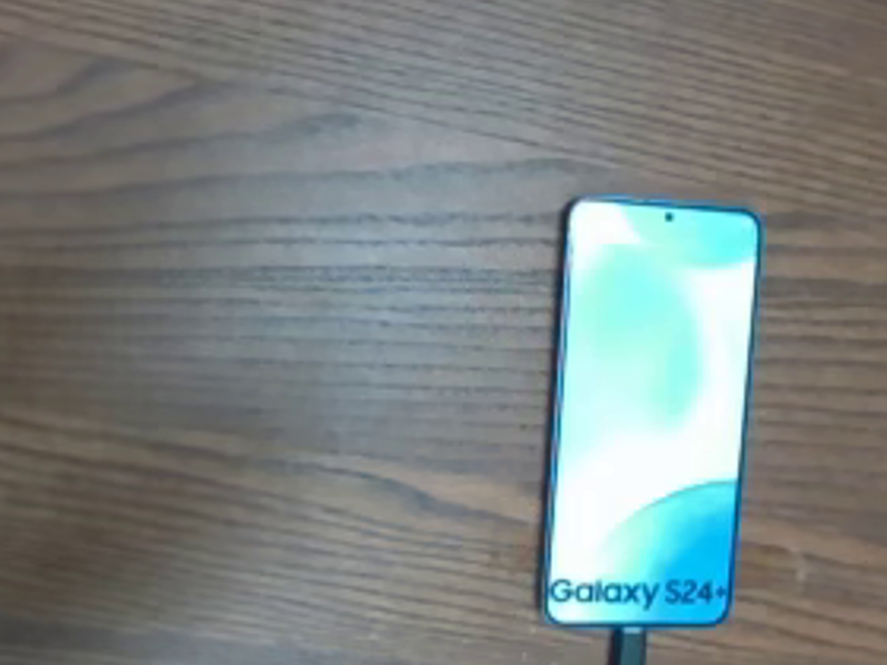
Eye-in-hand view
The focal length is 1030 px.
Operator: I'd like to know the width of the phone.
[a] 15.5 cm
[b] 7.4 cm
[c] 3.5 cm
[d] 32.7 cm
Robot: [b]
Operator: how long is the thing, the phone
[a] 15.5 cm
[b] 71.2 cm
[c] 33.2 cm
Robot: [a]
